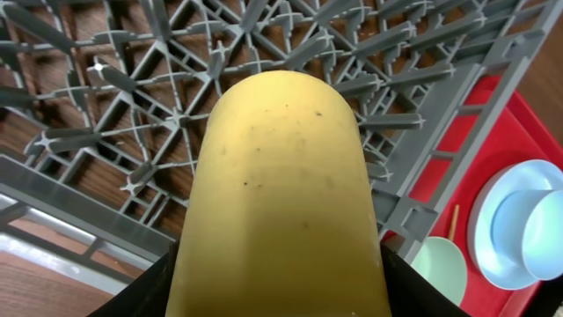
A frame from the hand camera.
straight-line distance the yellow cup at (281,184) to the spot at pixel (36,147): 24 centimeters
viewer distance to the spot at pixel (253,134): 9 centimeters
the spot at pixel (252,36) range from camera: 26 centimeters
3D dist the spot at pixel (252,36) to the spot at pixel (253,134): 21 centimeters
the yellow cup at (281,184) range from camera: 8 centimeters
